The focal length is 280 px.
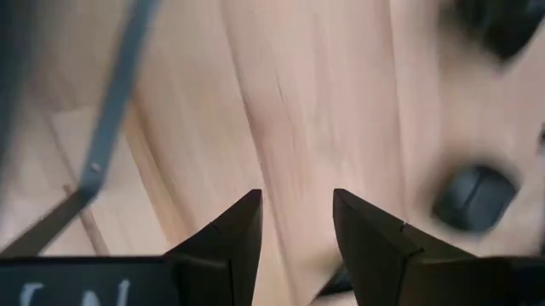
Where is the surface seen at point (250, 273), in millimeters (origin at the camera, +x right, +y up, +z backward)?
(-7, -34, -81)

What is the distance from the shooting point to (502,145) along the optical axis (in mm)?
300

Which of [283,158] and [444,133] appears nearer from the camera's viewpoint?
[283,158]

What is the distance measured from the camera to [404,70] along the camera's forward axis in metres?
0.250

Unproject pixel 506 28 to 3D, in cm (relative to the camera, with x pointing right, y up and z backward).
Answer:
(19.2, 10.6, -22.6)

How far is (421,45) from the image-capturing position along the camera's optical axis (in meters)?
0.249

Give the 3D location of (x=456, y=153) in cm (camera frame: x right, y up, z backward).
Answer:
(19.0, 0.3, -28.6)

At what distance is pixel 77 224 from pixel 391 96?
0.933 feet

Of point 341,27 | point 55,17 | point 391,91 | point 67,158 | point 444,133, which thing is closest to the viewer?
point 55,17

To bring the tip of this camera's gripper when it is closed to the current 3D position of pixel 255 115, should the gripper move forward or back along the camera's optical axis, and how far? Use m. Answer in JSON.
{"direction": "forward", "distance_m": 0.116}

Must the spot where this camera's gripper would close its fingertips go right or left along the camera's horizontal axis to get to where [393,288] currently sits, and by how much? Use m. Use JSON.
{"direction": "right", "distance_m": 0.018}

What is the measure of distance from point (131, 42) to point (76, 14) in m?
0.036

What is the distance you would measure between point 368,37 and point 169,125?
0.591ft

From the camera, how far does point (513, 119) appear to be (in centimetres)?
29.5

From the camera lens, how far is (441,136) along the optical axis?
0.908 ft

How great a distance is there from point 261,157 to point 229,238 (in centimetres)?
16.9

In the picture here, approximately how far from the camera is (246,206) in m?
0.087

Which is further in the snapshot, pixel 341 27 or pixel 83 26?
pixel 341 27

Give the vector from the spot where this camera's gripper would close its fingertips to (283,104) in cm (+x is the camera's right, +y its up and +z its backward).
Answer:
(-0.2, 6.2, -12.0)

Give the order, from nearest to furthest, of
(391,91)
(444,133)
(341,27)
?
(341,27)
(391,91)
(444,133)

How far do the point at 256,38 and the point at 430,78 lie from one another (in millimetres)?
168

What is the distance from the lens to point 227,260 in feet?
0.189

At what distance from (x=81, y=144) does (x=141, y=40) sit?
8.8cm

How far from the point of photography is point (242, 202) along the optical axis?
91mm

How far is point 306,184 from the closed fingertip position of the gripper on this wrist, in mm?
143

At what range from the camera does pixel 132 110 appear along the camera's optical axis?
0.666ft

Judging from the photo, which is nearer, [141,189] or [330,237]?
[141,189]
